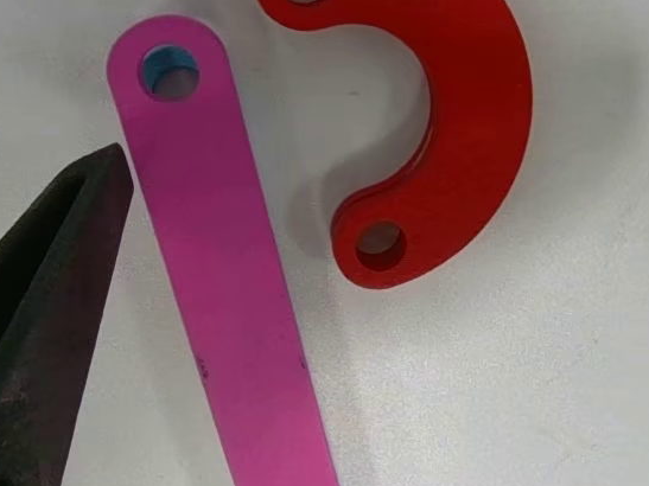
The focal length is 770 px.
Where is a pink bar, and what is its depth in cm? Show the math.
Pixel: (184, 134)
Edges: (188, 332), (289, 303)
Size in pixels = √((289 − 188)² + (332 − 303)²) = 105 px
Physical size ≈ 1.9 cm
Distance = focal length × physical size / size in pixels = 770 × 1.9 / 105 = 13.9 cm
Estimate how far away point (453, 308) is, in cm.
16.1
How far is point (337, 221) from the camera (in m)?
0.145
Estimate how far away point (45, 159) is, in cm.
13.6
